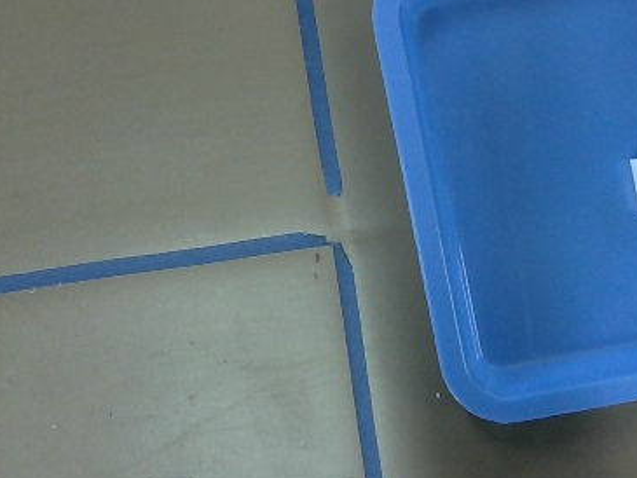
From the viewpoint of this photo, pixel column 170, row 178 is 48.5 cm away.
The camera is separated from pixel column 143, row 234 by 48.9 cm.
In this image, the depth of pixel column 430, row 260 is roughly 43.9 cm.
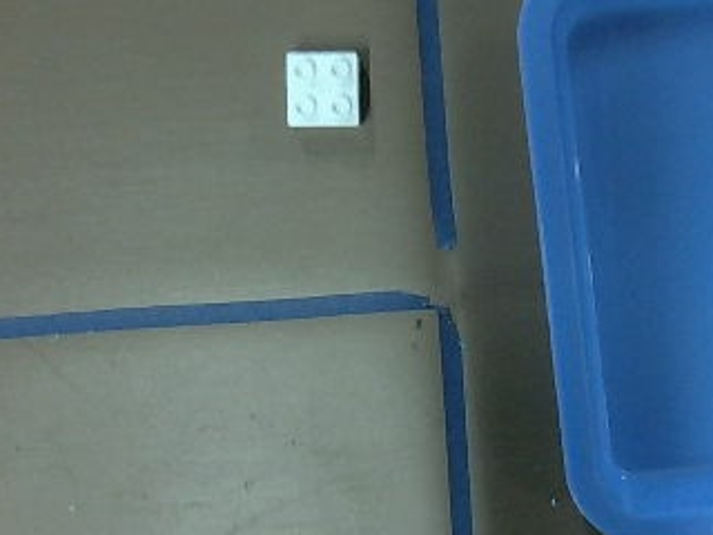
From the viewpoint of this photo, pixel column 711, row 83 is 46.3 cm away.
The camera is separated from pixel column 558, row 150 by 44.3 cm.
In this image, the depth of pixel column 437, row 219 is roughly 48.0 cm.
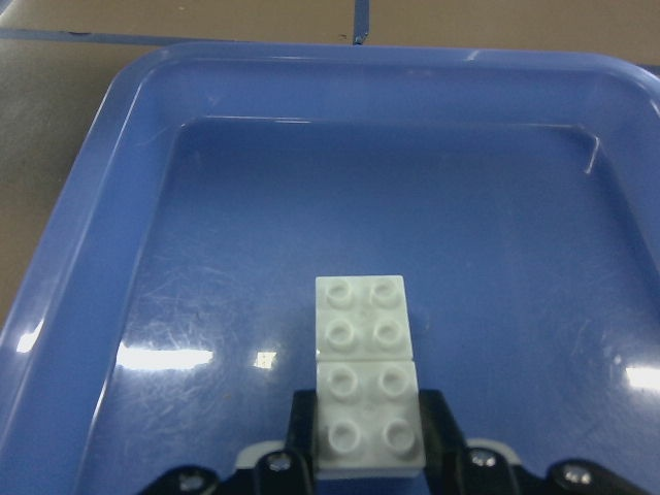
From the viewpoint of this photo, pixel column 598, row 364 is 17.7 cm away.
The camera is separated from pixel column 173, row 194 by 22.1 cm.
In this image, the depth of pixel column 144, row 473 is roughly 15.2 cm.
